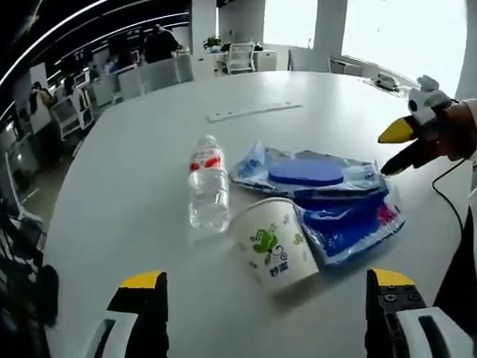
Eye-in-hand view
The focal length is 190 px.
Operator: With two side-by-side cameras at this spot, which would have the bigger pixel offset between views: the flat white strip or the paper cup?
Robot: the paper cup
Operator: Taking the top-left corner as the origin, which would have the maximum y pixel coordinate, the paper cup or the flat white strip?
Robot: the paper cup
